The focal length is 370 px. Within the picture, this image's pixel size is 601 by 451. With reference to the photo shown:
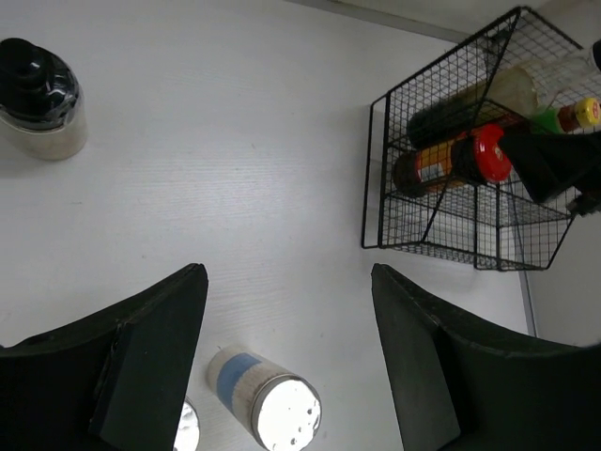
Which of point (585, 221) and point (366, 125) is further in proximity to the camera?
point (585, 221)

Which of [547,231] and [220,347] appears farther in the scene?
[547,231]

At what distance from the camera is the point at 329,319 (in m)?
0.48

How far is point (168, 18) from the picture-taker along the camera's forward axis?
0.42 m

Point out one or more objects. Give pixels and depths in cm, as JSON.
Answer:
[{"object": "black-capped jar", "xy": [38, 94], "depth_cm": 25.7}, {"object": "basket", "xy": [376, 169], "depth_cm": 54.6}]

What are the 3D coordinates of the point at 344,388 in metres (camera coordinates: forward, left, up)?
(0.479, -0.054, -0.206)

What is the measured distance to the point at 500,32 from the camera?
0.74m

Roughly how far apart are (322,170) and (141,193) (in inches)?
9.12

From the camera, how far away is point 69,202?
0.36 m

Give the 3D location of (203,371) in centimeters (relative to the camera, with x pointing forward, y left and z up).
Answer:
(39.9, 10.9, -15.3)

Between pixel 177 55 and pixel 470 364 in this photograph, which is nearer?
pixel 470 364

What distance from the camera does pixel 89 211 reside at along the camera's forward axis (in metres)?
0.36

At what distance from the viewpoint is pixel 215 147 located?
0.43m

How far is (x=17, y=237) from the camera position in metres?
0.33

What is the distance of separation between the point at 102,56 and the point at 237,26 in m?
0.17

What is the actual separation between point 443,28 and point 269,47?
1.254ft

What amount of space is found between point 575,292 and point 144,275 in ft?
2.42

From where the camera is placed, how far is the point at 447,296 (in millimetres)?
589
